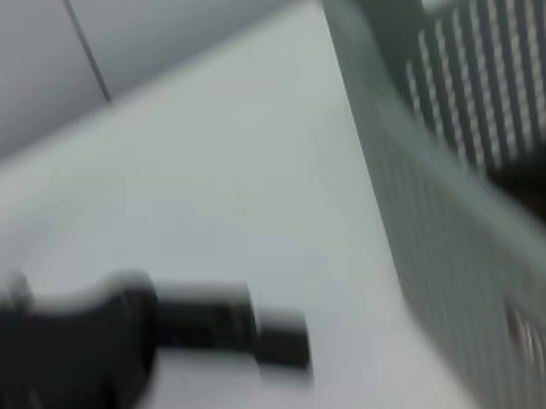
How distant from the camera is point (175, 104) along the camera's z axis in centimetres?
64.5

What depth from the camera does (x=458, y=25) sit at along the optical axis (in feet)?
1.544

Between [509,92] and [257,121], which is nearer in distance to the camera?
[509,92]

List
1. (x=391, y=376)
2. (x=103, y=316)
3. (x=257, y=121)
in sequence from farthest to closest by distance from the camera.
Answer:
(x=257, y=121) → (x=391, y=376) → (x=103, y=316)

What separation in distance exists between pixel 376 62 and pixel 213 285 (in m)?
0.218

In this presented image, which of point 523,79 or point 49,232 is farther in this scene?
point 49,232

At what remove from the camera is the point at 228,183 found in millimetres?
578

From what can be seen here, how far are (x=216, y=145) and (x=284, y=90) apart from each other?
0.061 metres

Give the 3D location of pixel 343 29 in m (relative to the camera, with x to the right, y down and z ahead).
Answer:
(0.026, -0.065, 0.351)

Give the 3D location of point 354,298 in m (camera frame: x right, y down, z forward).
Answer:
(0.042, 0.048, 0.495)

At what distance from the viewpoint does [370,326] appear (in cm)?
48.1

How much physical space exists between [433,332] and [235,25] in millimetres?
416

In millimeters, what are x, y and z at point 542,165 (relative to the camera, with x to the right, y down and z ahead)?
(142, -21, 520)

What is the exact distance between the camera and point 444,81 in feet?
1.579

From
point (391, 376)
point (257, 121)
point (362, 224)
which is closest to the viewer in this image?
point (391, 376)

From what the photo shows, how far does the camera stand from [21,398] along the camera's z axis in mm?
323

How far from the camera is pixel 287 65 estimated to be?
0.645 meters

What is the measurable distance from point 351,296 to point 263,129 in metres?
0.150

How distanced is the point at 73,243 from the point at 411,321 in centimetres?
21.6

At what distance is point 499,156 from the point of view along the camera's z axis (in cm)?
52.1

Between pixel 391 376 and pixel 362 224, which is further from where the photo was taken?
pixel 362 224

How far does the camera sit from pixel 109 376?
0.335m

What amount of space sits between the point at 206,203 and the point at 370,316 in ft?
0.445
